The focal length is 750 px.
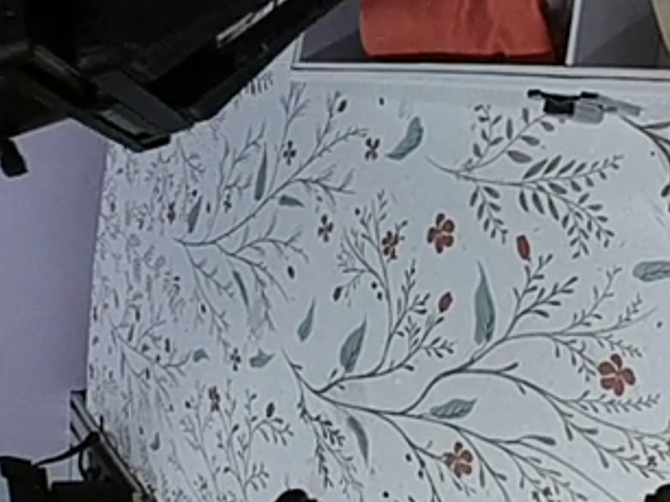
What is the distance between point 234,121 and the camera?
50.0cm

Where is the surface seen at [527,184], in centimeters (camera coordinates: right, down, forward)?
(7.2, -2.5, 27.2)

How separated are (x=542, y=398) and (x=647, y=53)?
12.8 centimetres

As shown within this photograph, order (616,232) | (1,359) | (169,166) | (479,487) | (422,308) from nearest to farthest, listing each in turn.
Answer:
(616,232) → (479,487) → (422,308) → (169,166) → (1,359)

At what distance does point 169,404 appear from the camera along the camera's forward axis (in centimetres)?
57.7

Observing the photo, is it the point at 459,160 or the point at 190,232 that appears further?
the point at 190,232

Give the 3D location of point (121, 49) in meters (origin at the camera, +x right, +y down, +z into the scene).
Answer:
(-0.056, -0.049, 0.181)

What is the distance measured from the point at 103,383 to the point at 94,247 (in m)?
0.147

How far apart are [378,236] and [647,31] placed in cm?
17.1

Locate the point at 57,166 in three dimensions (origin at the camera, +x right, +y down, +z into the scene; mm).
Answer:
(-321, -87, 816)

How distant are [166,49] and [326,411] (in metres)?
0.242

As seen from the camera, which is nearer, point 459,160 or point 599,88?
point 599,88

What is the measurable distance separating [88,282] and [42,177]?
0.439 feet

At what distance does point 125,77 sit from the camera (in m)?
0.190

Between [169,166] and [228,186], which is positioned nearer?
[228,186]

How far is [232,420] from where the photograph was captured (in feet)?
1.574

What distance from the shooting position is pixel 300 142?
42.1 cm

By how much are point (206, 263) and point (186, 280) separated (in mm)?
38

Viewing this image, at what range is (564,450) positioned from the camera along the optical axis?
251 millimetres

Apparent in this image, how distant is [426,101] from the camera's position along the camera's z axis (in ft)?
1.067

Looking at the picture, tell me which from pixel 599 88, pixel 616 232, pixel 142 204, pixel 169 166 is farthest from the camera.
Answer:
pixel 142 204

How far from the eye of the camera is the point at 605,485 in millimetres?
234

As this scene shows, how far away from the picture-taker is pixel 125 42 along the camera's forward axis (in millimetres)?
181
